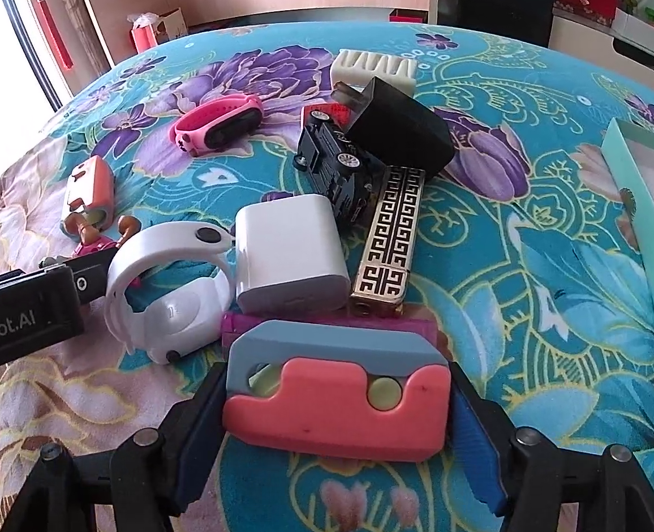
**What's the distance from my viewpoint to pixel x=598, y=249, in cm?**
Maybe 14.2 centimeters.

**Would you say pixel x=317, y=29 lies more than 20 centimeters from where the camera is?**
Yes

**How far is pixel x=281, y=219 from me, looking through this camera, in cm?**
Approximately 13.6 centimeters.

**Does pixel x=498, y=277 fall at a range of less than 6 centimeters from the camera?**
No

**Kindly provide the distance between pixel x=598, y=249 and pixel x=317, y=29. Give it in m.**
Looks like 0.372 meters.

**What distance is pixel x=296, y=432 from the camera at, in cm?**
I'd say 9.3 centimeters.

